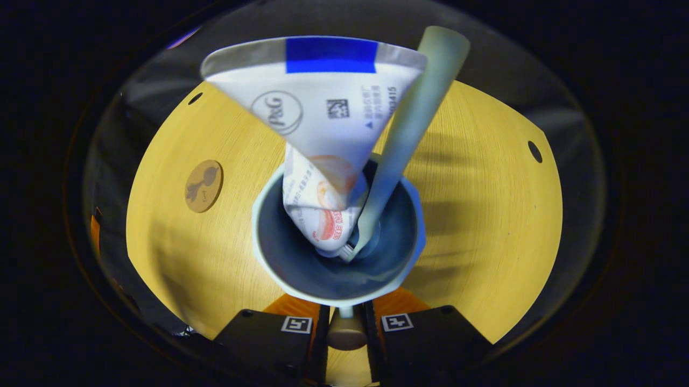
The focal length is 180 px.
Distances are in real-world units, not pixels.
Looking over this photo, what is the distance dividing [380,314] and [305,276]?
50 millimetres

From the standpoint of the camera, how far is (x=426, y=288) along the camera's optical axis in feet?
0.49

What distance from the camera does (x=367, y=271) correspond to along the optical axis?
4.12 inches

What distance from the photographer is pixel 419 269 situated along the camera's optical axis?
0.516 ft

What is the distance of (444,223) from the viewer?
0.550 feet

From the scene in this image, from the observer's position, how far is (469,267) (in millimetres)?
151

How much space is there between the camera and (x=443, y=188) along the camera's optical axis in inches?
6.97

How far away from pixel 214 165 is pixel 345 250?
9.26 inches

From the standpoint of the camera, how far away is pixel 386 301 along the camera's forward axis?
0.277ft

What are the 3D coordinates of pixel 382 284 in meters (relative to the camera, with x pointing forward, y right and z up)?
(0.076, 0.019, -0.050)

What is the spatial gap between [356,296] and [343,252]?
0.163ft

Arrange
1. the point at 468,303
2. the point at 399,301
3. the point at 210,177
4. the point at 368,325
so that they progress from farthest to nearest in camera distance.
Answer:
the point at 210,177 > the point at 468,303 > the point at 399,301 > the point at 368,325

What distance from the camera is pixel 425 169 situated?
7.24 inches

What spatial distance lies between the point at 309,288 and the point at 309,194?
0.06 meters

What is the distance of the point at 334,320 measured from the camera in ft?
0.24

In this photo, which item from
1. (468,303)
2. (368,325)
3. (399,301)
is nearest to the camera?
(368,325)

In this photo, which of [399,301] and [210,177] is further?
[210,177]

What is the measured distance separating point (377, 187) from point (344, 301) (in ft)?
0.22

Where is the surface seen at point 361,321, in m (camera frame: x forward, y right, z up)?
(0.071, 0.009, -0.077)

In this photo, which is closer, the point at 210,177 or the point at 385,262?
the point at 385,262

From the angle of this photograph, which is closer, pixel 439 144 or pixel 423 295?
pixel 423 295

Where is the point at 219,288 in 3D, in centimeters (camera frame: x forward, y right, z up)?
(15.7, -17.5, -14.3)

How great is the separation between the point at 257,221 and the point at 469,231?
0.694ft
